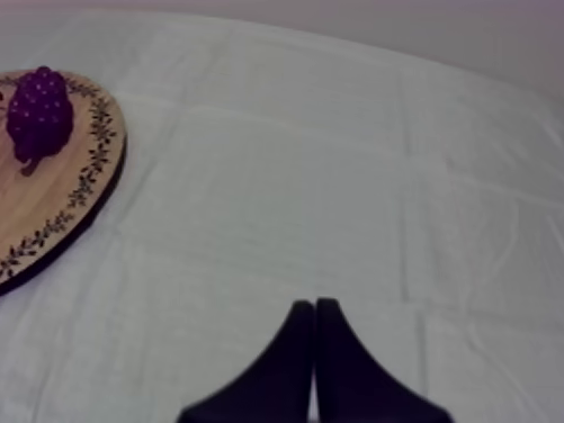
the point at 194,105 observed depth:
431 mm
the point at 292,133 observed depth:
425 mm
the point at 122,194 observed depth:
337 mm
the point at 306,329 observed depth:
92 mm
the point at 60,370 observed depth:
233 mm
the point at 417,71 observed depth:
569 mm
